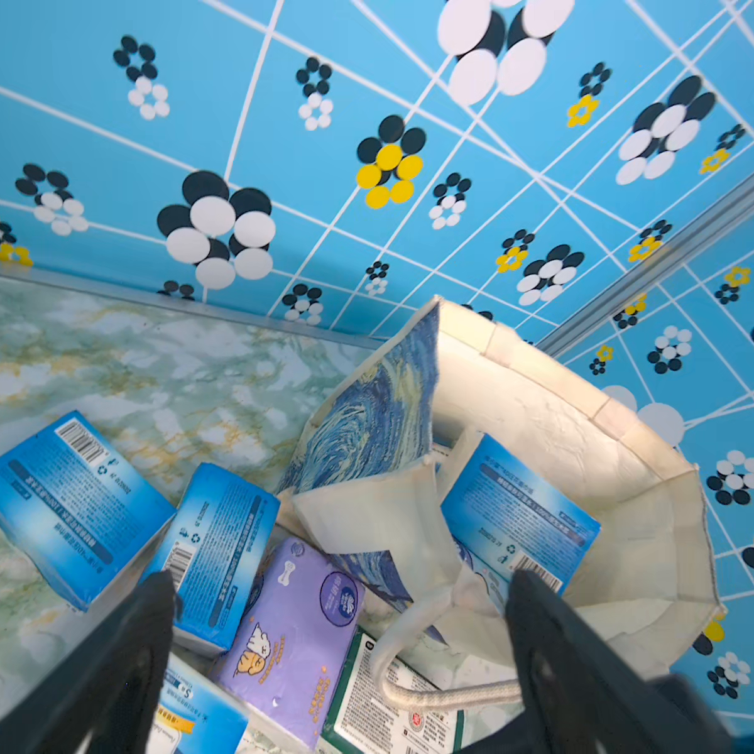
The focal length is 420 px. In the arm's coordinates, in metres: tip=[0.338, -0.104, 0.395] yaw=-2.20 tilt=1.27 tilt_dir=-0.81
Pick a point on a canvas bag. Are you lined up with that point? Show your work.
Canvas bag: at (453, 375)
Spot straight below the gripper: (100, 726)
Gap right in the image ≈ 0.216 m
Gap up in the image ≈ 0.251 m
Image right, in the arm's axes = (cos(yaw), sin(yaw)) = (cos(-2.20), sin(-2.20)) = (-0.589, -0.808)
Image up, in the arm's axes = (-sin(yaw), cos(yaw)) = (0.808, -0.589)
Move = gap right × image right + gap up × image up = 0.216 × (-0.589, -0.808) + 0.251 × (0.808, -0.589) = (0.076, -0.322) m
New position = tip + move = (0.338, -0.104) + (0.076, -0.322) = (0.414, -0.426) m
Distance to move = √(0.076² + (-0.322)²) = 0.331 m
Lined up (within 0.02 m)? 0.331 ≥ 0.02, so no
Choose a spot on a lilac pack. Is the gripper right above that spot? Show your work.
Lilac pack: at (282, 663)
Spot straight below the gripper: (100, 726)
Gap right in the image ≈ 0.127 m
Gap up in the image ≈ 0.041 m
Image right, in the arm's axes = (cos(yaw), sin(yaw)) = (cos(-2.20), sin(-2.20)) = (-0.589, -0.808)
Image up, in the arm's axes = (-sin(yaw), cos(yaw)) = (0.808, -0.589)
Move = gap right × image right + gap up × image up = 0.127 × (-0.589, -0.808) + 0.041 × (0.808, -0.589) = (-0.042, -0.127) m
New position = tip + move = (0.338, -0.104) + (-0.042, -0.127) = (0.296, -0.231) m
Distance to move = √((-0.042)² + (-0.127)²) = 0.134 m
Lined up (within 0.02 m)? 0.134 ≥ 0.02, so no
